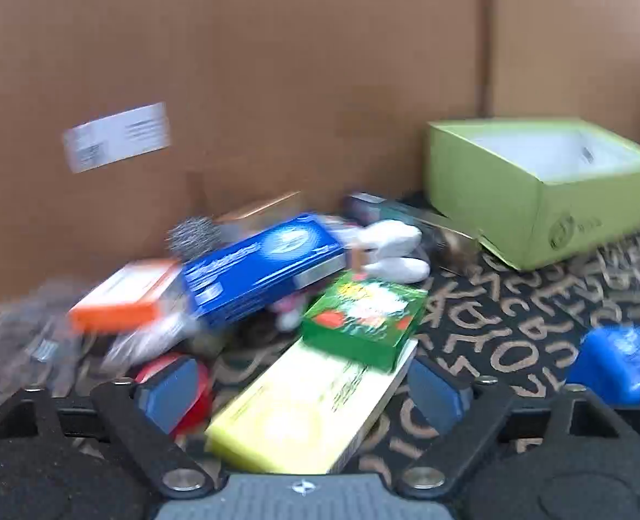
How far off is the point at (143, 256) from whoever took this picture? No need to be exact. Write numbers in words. -> Thirty-six centimetres.
Judge whether the point at (460, 293) lies more than 50 centimetres away from the camera. Return a boolean. -> False
how far away is the point at (344, 289) from the camera in this shot
No need to be exact. Write numbers in words. -> Twenty-six centimetres.
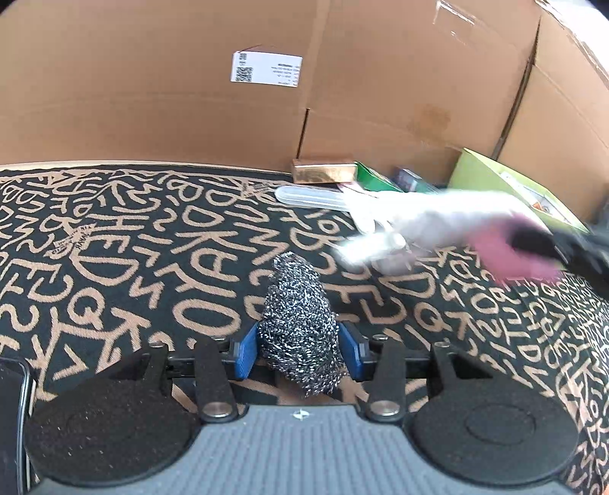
How far off is the point at (66, 166) from whoever took this picture? No need to be exact. Write numbers in words. -> Twenty-eight centimetres.
Judge whether the point at (292, 38) lies more than 12 centimetres away from the camera. Return a boolean. -> True
how far away is the point at (273, 299) from the camera in this shot
No need to be exact. Write numbers in words. -> Fifteen centimetres.
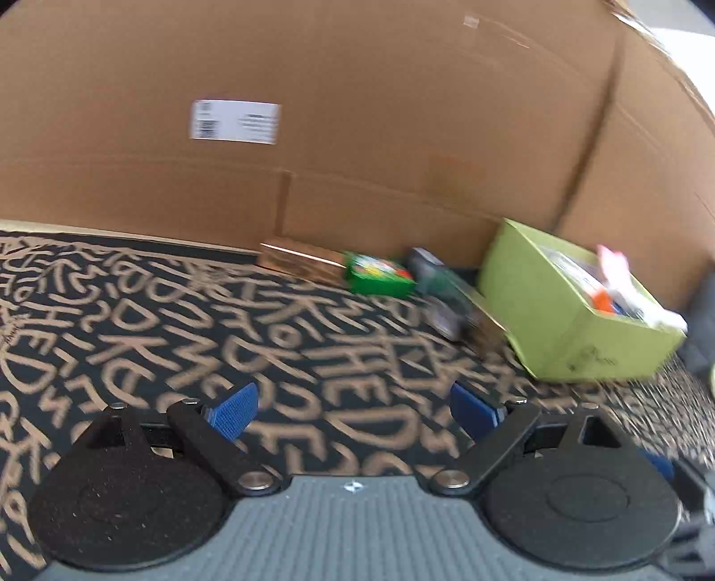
How far off is the point at (333, 92) from whoever took this picture? No need to be exact. Write numbers in words. -> Twenty-six centimetres.
Judge whether the point at (620, 357) lies more than 20 centimetres away from the camera. Return a boolean. -> True
how far away is the point at (465, 85) from the camera in this shot
No need to be exact. Write numbers in words. -> Twenty-six centimetres.
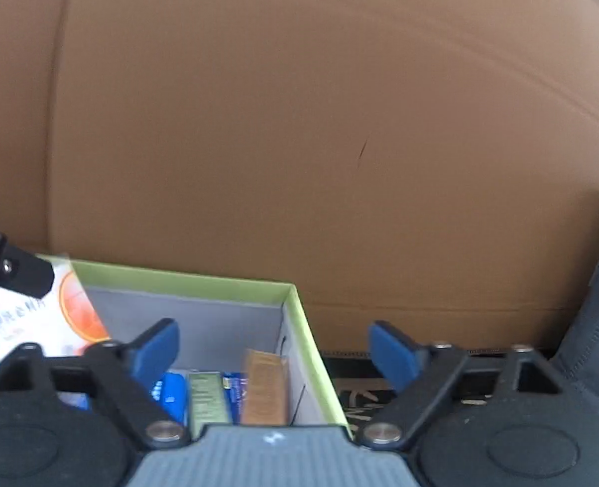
How far off is the point at (309, 220) from whoever took this picture? No need to be exact. Write numbers in words. -> Twenty-six centimetres.
Judge whether the point at (320, 410) lies more than 9.3 centimetres away from the camera. Return a boolean. -> True
how far away is the point at (317, 326) from the camera in this shot
No need to be exact. Write numbers in words. -> Twenty-nine centimetres.
